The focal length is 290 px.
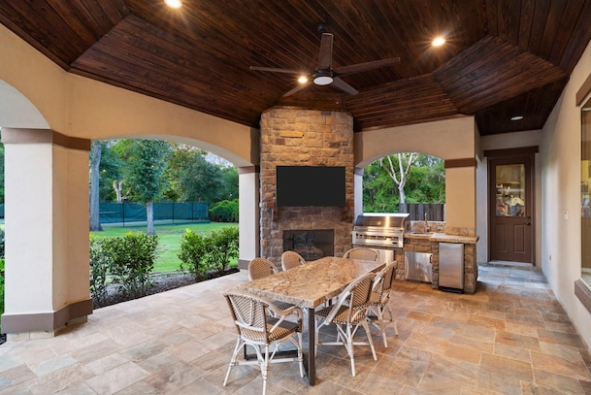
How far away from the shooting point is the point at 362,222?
5.97 metres

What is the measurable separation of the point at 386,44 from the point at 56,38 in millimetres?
3732

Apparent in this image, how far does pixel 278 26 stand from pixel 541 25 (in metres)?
2.70

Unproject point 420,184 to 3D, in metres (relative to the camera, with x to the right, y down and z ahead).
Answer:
(5.32, -0.54, 12.38)

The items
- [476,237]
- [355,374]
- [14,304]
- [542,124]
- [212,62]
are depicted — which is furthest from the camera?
[542,124]

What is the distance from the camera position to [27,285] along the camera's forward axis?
3307 millimetres

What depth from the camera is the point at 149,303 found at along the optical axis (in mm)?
4465

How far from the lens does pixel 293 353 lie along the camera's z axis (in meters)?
2.90

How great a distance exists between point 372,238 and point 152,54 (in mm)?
4675

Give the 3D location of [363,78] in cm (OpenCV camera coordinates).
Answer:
(112, -197, 481)

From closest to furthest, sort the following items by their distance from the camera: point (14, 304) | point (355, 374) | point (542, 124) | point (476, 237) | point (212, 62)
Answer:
point (355, 374) < point (14, 304) < point (212, 62) < point (476, 237) < point (542, 124)

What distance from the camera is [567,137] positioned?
374cm

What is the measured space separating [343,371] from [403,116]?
459 centimetres

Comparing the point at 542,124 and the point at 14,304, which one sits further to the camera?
the point at 542,124

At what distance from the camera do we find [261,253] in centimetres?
587

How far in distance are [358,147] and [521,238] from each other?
447cm

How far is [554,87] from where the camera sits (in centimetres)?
390

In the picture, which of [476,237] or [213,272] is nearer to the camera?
[476,237]

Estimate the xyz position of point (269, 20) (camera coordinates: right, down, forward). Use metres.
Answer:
(-0.29, -1.98, 3.28)

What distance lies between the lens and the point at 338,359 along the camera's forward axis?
2.85 metres

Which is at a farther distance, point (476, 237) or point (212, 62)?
point (476, 237)

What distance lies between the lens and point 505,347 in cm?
302

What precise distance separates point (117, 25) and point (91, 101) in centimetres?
102
